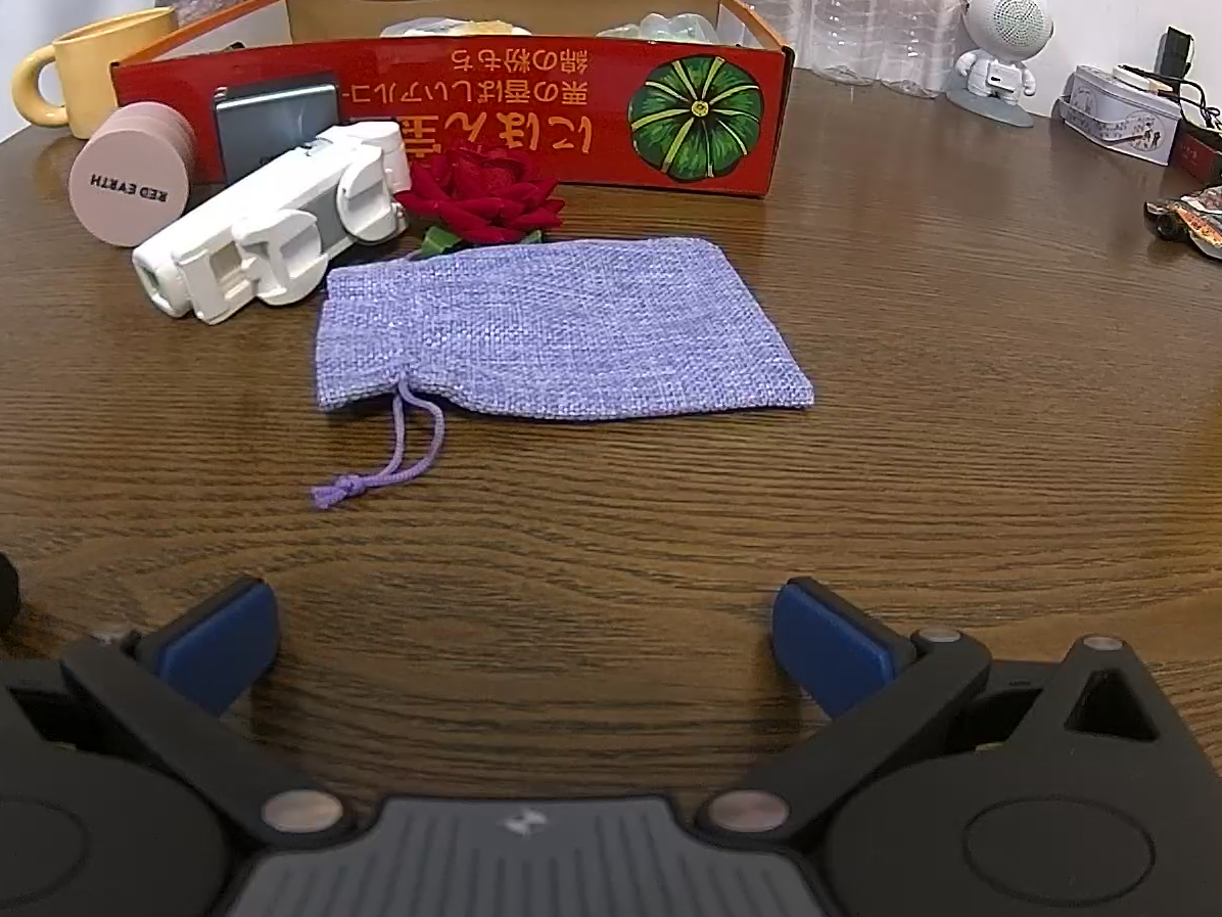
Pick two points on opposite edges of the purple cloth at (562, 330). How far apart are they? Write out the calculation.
True size ≈ 13.7 cm
Opposite edges: (318, 339), (771, 324)
Size in the image = √((771 - 318)² + (339 - 324)²) = 453 px
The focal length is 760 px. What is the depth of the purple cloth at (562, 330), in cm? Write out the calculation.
Depth = focal length · true size / size in the image = 760 · 13.7 / 453 = 23.0 cm
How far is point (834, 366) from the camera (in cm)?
22.6
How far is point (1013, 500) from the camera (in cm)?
17.9
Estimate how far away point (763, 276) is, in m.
0.271
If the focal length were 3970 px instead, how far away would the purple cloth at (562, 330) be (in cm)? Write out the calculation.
Depth = focal length · true size / size in the image = 3970 · 13.7 / 453 = 120.1 cm
